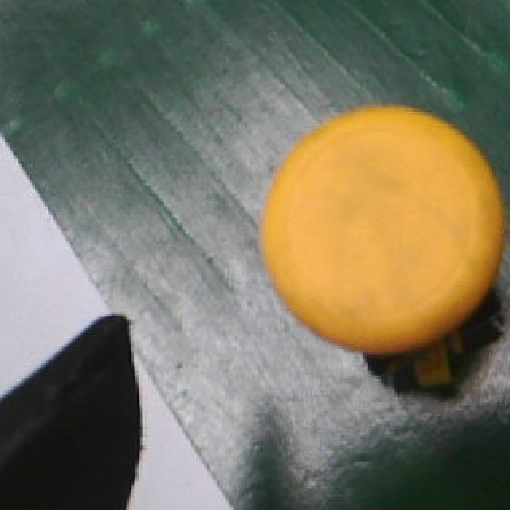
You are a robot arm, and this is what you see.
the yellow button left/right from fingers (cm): right: 0.2
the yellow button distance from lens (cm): 12.6
